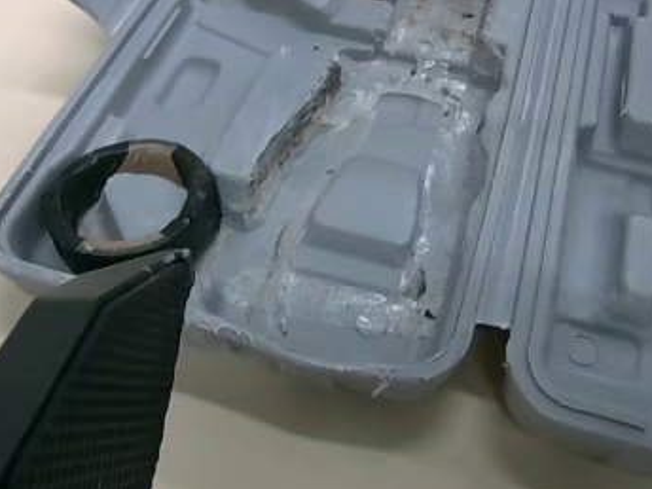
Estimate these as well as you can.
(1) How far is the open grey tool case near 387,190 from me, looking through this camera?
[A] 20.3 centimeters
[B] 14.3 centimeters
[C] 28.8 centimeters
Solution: [A] 20.3 centimeters
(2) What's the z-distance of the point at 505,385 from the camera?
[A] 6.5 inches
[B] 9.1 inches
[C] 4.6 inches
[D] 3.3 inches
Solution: [A] 6.5 inches
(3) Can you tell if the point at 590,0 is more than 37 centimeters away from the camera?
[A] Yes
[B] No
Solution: [B] No
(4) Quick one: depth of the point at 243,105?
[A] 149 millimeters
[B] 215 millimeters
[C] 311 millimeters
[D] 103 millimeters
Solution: [B] 215 millimeters
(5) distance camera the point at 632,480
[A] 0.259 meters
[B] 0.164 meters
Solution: [B] 0.164 meters
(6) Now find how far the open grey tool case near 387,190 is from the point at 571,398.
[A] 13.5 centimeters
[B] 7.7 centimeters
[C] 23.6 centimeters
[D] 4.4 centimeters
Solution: [B] 7.7 centimeters
